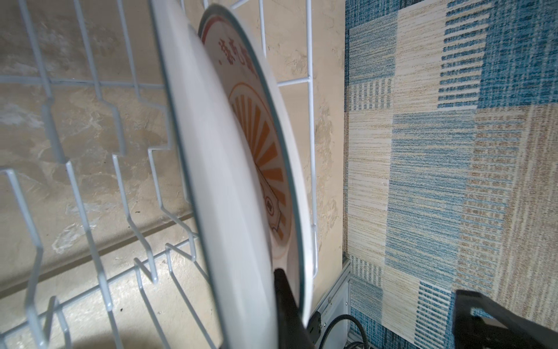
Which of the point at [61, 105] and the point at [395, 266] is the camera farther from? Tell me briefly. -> The point at [395, 266] is farther.
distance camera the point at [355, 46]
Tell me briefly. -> It's about 51.4 centimeters away.
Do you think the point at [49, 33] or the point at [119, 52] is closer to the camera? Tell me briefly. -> Closer: the point at [49, 33]
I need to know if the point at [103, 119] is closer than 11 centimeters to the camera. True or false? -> False.
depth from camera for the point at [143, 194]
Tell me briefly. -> 19.2 centimeters from the camera.
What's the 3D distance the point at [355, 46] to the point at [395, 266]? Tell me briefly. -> It's about 57.9 centimeters.
